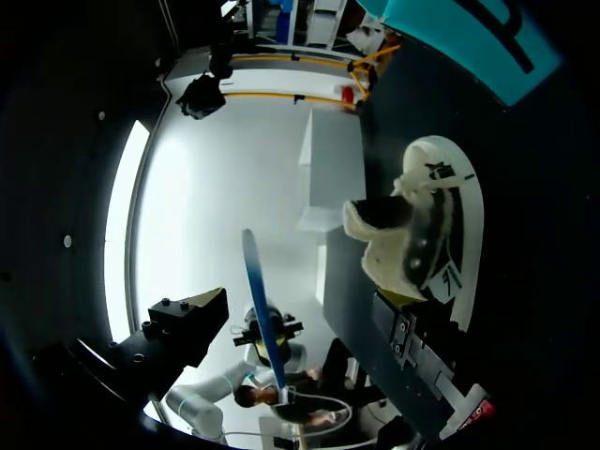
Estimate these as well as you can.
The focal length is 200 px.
which farther the spot at pixel (313, 147) or the spot at pixel (275, 353) ... the spot at pixel (313, 147)
the spot at pixel (305, 216) vs the spot at pixel (200, 185) farther ... the spot at pixel (200, 185)
the spot at pixel (232, 131) distance from viewpoint ... 180 cm
distance camera to the spot at pixel (216, 178) ... 171 cm
depth at the spot at pixel (323, 348) ... 158 cm
